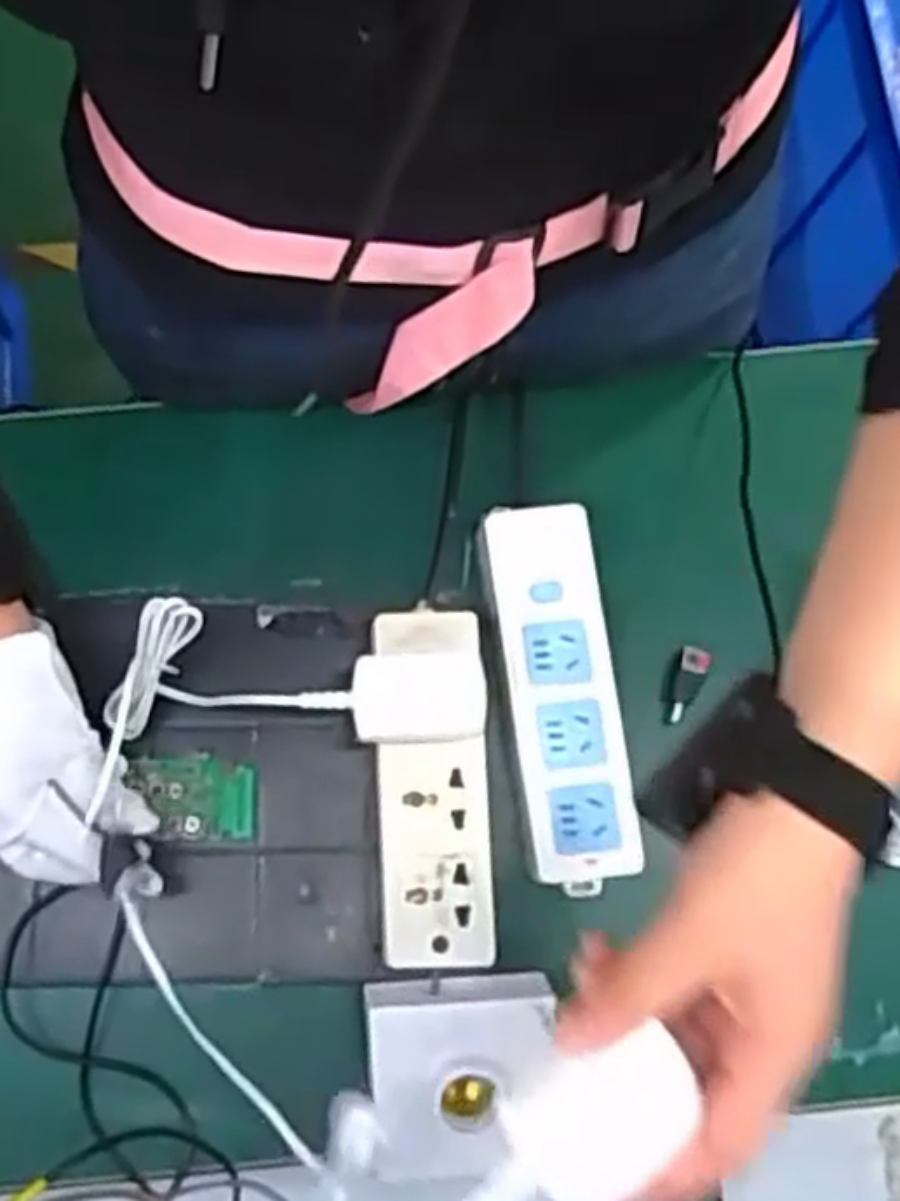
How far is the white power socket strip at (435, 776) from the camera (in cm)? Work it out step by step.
Endpoints: (426, 609), (439, 971)
Actual size ~ 17.8 cm
Apparent size = sqrt((439 - 426)**2 + (971 - 609)**2) = 362 px
Focal length ~ 1220 px
Distance = focal length * actual size / apparent size = 1220 * 17.8 / 362 = 60.0 cm
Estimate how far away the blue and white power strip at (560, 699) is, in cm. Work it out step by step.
Endpoints: (527, 506), (594, 894)
Actual size ~ 20.5 cm
Apparent size = sqrt((594 - 527)**2 + (894 - 506)**2) = 394 px
Distance = focal length * actual size / apparent size = 1220 * 20.5 / 394 = 63.5 cm
